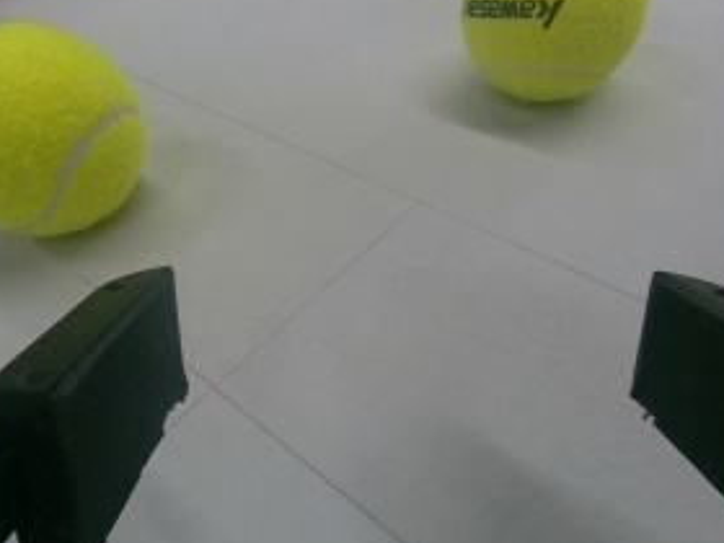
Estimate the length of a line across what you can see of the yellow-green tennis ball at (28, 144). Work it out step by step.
Actual size ≈ 6.2 cm
Edges: (28, 24), (28, 234)
Apparent size = 234 - 24 = 210 px
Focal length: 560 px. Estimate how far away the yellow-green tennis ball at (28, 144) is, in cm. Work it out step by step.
Depth = focal length * actual size / apparent size = 560 * 6.2 / 210 = 16.5 cm
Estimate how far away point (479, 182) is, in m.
0.198
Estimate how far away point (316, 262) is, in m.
0.177
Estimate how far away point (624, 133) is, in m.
0.211
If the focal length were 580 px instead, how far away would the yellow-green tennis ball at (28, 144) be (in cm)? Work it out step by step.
Depth = focal length * actual size / apparent size = 580 * 6.2 / 210 = 17.1 cm
